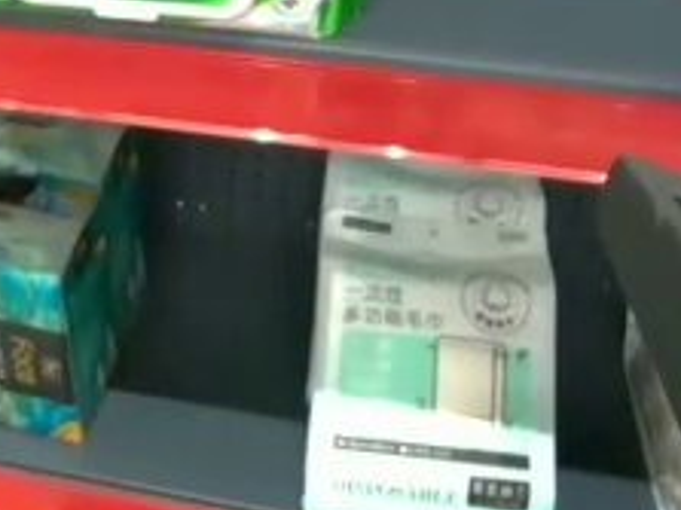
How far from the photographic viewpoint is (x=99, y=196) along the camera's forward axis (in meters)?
0.66

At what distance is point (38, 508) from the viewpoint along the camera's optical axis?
695mm

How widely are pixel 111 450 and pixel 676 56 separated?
1.488 ft

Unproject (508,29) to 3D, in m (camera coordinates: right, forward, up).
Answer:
(0.074, 0.482, 0.104)

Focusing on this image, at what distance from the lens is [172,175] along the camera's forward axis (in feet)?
2.81

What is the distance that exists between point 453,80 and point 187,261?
461 millimetres

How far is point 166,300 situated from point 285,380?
4.85 inches

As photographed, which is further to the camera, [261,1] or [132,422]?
[132,422]

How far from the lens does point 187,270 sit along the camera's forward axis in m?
0.87

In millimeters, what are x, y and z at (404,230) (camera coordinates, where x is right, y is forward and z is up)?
(44, 774, 19)

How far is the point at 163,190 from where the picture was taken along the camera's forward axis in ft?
2.84

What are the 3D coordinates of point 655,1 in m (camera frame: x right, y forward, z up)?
(0.147, 0.519, 0.123)

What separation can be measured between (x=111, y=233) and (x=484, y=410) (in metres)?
0.29

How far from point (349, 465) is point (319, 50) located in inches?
13.61

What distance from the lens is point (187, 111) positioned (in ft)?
1.51

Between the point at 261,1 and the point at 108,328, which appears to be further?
the point at 108,328

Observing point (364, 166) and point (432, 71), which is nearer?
point (432, 71)

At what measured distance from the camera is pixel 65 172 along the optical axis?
67.3cm

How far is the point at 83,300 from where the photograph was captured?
2.173 ft

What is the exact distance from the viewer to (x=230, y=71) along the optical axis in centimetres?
45.4

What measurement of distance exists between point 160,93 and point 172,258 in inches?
16.83
